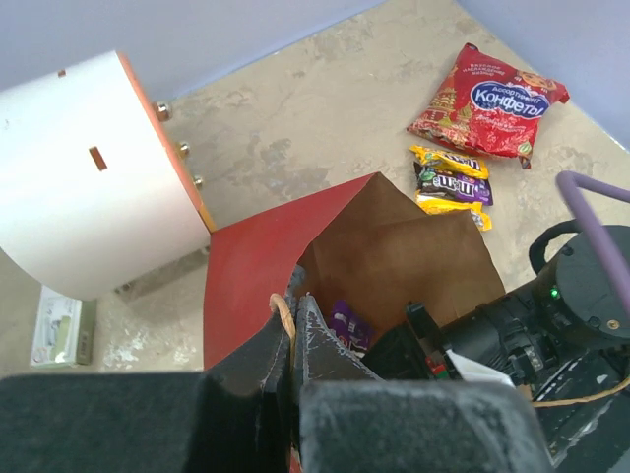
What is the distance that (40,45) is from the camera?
495mm

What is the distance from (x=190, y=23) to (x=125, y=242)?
1.325ft

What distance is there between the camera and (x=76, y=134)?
33.6 cm

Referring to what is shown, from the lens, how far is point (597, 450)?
19.39 inches

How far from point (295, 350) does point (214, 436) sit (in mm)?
55

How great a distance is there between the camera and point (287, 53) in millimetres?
729

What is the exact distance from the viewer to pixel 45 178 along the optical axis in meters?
0.33

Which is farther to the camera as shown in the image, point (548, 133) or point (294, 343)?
point (548, 133)

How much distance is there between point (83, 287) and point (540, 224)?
2.151ft

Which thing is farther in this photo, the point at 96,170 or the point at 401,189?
the point at 401,189

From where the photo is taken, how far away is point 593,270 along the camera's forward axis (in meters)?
0.18

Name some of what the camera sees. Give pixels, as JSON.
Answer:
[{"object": "thin tan cord", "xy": [285, 313]}]

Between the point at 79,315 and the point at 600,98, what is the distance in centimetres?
95.2

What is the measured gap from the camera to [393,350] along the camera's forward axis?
0.981 feet

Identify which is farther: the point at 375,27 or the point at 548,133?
the point at 375,27

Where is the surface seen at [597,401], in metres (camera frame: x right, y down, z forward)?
(0.377, 0.220, 0.515)

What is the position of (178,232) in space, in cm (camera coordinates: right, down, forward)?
(-15.1, -0.8, 40.8)

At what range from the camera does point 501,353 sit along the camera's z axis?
245 mm
